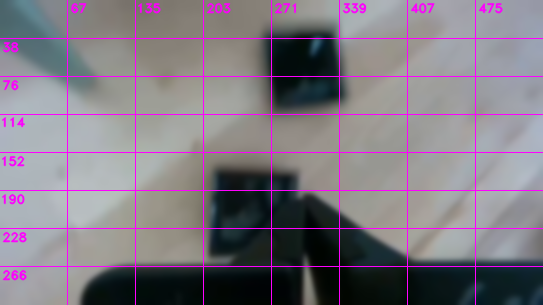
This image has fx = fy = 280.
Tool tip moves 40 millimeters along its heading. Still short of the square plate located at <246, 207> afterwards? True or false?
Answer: true
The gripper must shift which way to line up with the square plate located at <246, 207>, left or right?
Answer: left
